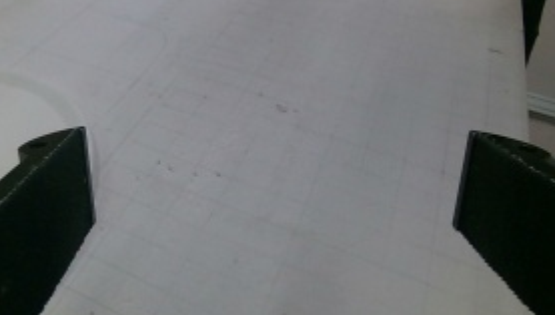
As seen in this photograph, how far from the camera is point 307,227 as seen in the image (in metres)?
0.253

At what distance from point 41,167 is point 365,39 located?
0.347m

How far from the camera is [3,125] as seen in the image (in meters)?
0.268

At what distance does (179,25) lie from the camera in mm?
374

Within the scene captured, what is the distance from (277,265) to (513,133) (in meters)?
0.197

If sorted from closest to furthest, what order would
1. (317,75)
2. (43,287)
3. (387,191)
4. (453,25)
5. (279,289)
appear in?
(43,287)
(279,289)
(387,191)
(317,75)
(453,25)

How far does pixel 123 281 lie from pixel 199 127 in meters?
0.116

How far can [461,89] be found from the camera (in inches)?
13.61

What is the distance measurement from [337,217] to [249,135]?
8.1 centimetres

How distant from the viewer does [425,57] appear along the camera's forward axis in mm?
372

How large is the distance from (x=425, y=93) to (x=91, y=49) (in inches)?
10.60

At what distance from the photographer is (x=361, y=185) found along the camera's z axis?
0.276 meters

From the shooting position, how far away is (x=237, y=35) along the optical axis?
371 millimetres

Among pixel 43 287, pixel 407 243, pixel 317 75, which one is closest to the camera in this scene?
pixel 43 287

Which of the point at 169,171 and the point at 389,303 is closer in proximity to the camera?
the point at 389,303

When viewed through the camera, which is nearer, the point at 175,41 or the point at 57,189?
the point at 57,189

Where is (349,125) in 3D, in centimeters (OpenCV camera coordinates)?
(4.9, -2.3, 31.0)

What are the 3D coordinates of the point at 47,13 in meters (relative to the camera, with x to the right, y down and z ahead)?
(-0.213, -0.133, 0.373)

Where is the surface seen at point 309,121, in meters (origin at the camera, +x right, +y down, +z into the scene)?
(0.022, -0.026, 0.309)

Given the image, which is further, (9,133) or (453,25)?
(453,25)

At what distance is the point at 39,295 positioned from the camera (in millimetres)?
74

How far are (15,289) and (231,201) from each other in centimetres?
19.3

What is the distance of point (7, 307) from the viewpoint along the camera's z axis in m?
0.065
